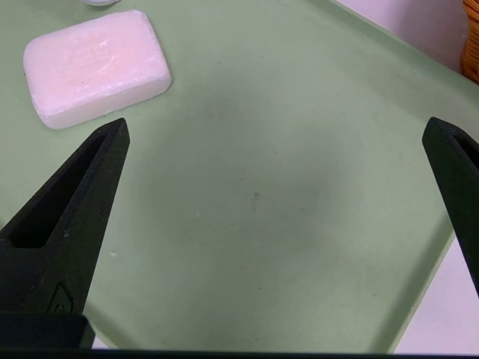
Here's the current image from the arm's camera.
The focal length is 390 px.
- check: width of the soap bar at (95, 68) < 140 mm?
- Yes
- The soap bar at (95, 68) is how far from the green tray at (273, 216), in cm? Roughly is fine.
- About 15 cm
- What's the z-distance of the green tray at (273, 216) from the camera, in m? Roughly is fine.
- About 0.24 m
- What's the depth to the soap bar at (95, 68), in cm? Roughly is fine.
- About 24 cm
